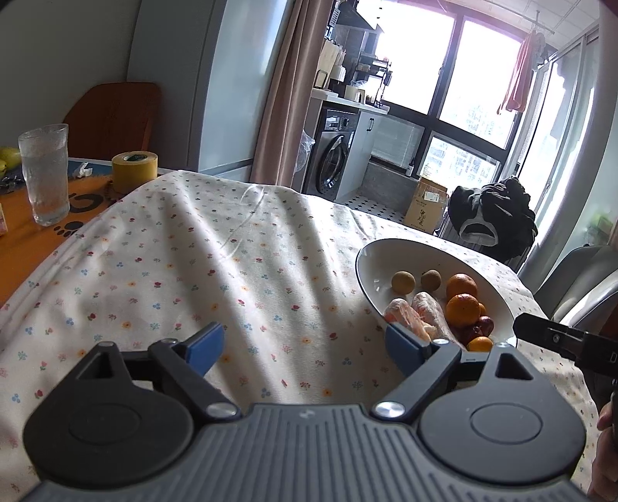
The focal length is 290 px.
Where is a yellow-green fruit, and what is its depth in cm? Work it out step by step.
Position in the image: (402, 283)
Endpoints: (391, 283), (415, 283)
Size in the image = 415 − 391 = 24 px
Real size ≈ 2.8 cm
Depth = focal length × real size / size in the image = 290 × 2.8 / 24 = 33.8 cm
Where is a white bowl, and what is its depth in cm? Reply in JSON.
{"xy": [381, 258], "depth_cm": 33.4}
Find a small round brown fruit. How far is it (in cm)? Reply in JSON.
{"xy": [430, 279], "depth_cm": 33.3}
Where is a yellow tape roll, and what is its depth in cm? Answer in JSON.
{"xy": [134, 170], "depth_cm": 37.0}
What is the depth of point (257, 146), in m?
1.141
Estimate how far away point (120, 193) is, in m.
0.380
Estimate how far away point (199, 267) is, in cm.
27.1
